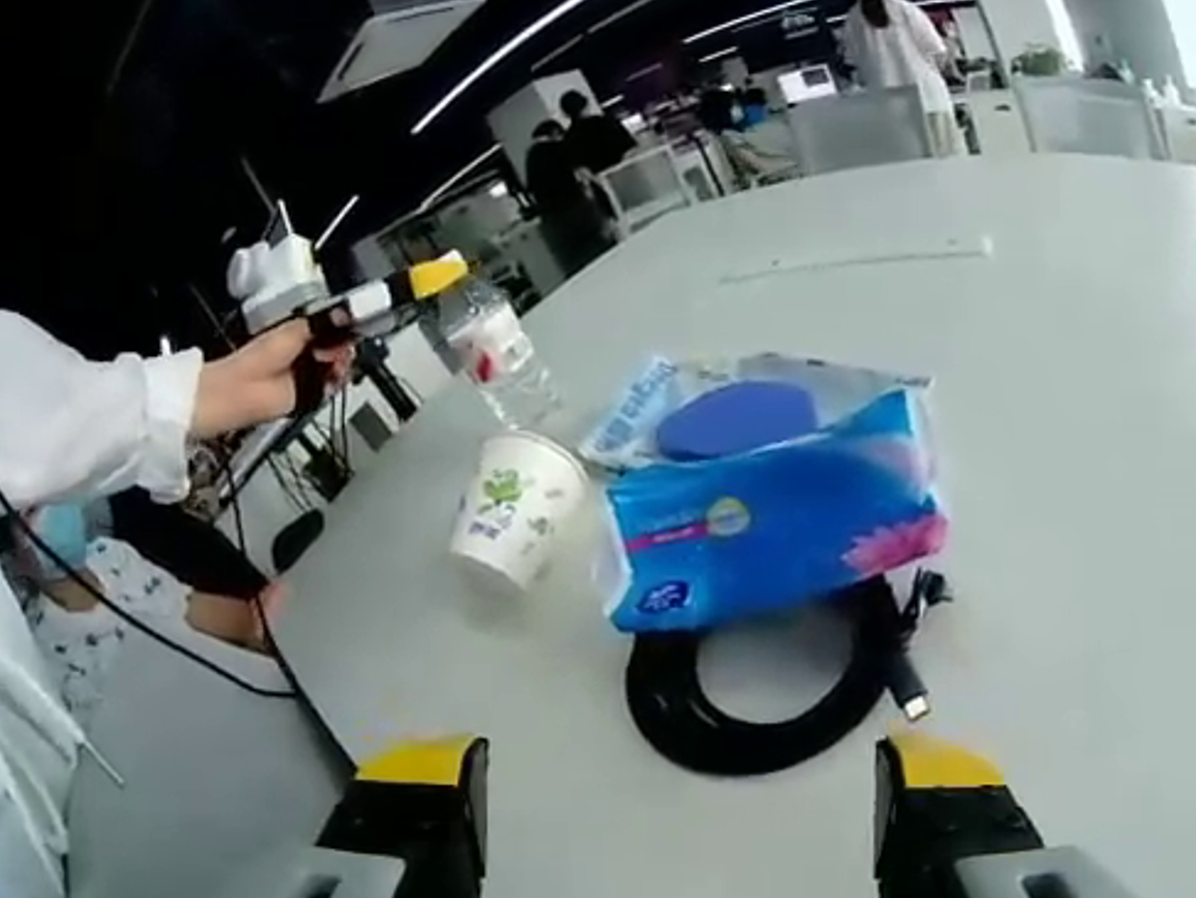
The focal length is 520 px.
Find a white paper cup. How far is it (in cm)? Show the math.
Location: (527, 490)
Edge pixels: (473, 482), (562, 529)
Span in pixels = √((562 - 473)² + (529 - 482)²) = 101 px
True span ≈ 5.6 cm
Depth = focal length × true span / span in pixels = 520 × 5.6 / 101 = 28.8 cm
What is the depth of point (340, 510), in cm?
57.4
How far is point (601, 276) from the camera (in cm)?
82.9
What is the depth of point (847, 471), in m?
0.185
